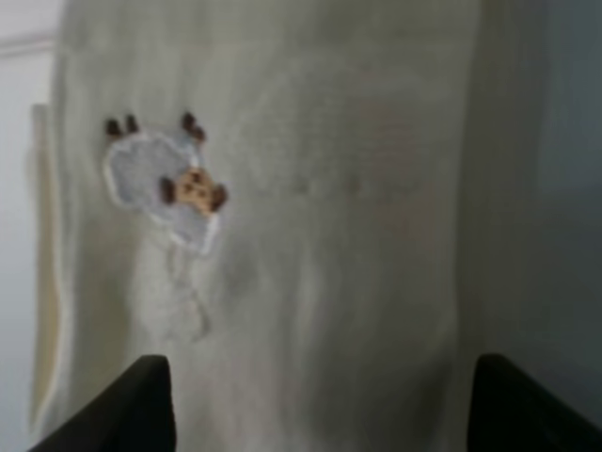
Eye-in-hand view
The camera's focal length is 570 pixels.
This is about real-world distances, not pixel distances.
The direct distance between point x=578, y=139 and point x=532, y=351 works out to 5 cm.
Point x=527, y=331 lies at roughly 13 cm from the camera.
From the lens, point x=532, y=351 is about 13 cm away.
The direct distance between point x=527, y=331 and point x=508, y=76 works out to 6 cm.
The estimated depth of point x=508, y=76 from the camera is 12 cm.
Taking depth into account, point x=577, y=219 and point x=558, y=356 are 3 cm apart.
